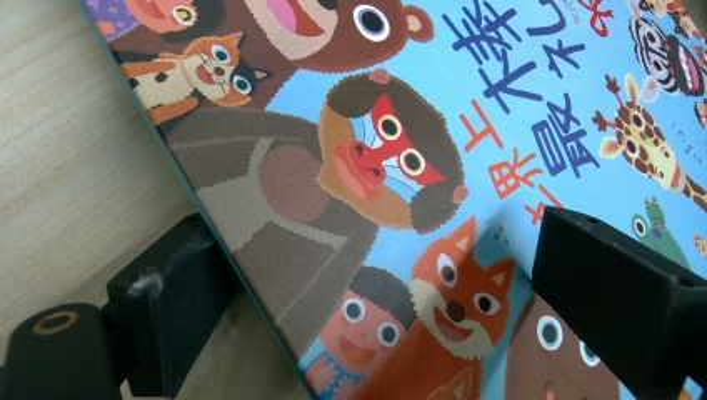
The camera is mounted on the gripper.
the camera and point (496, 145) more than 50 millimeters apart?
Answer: Yes.
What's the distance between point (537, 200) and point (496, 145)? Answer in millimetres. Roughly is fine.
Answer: About 20 millimeters.
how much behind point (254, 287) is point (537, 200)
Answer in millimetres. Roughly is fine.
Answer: About 38 millimeters.
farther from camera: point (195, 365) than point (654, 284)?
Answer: Yes.
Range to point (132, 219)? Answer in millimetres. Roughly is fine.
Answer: About 96 millimeters.
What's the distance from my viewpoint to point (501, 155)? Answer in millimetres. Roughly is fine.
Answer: About 109 millimeters.
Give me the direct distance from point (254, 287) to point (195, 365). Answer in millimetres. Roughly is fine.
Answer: About 45 millimeters.
